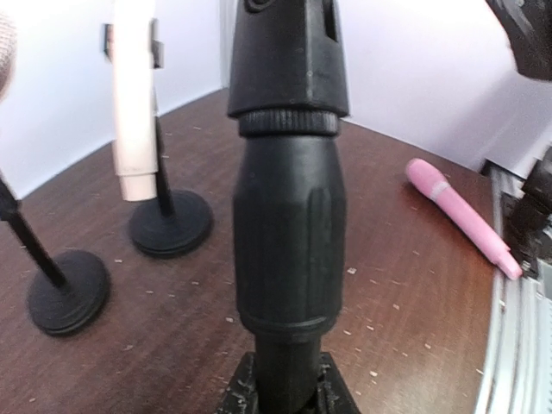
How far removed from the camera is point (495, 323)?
262 mm

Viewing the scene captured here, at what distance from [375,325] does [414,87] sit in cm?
50.3

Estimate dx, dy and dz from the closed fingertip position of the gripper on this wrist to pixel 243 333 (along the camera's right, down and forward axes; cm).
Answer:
(-3.9, 5.7, 16.3)

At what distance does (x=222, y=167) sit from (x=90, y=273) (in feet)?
0.838

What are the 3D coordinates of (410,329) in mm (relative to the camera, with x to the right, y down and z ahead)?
(130, 116, 262)

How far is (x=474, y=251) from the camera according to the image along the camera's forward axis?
13.52 inches

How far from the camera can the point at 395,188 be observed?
434mm

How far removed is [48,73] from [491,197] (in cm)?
83.1

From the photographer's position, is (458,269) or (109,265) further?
(458,269)

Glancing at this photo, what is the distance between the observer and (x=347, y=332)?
26.1 cm

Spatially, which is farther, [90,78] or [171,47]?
[171,47]

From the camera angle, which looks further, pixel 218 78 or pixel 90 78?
pixel 218 78

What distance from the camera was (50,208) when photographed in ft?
1.185

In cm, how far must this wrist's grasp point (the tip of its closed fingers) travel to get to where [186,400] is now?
17.4

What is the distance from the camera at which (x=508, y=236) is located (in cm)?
35.4

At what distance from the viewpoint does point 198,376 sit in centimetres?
22.2

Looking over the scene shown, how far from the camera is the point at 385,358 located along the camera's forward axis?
0.790 feet

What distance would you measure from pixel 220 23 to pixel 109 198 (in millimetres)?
563

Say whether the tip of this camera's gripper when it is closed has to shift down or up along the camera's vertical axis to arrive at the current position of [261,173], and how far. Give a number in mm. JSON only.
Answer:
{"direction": "up", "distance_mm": 60}

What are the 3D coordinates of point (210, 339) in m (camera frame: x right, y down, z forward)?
(-0.069, 0.115, 0.249)

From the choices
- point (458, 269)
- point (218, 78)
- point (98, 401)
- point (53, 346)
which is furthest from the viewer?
point (218, 78)

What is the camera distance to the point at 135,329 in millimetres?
246

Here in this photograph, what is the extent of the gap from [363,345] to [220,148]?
389 millimetres

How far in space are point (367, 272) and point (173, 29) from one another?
0.648m

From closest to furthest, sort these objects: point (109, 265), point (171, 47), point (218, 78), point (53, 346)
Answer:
1. point (53, 346)
2. point (109, 265)
3. point (171, 47)
4. point (218, 78)

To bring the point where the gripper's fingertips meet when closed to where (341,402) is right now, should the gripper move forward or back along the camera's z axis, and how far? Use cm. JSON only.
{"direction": "back", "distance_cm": 2.8}

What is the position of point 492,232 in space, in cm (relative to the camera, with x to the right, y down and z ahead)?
(28.7, 2.3, 32.7)
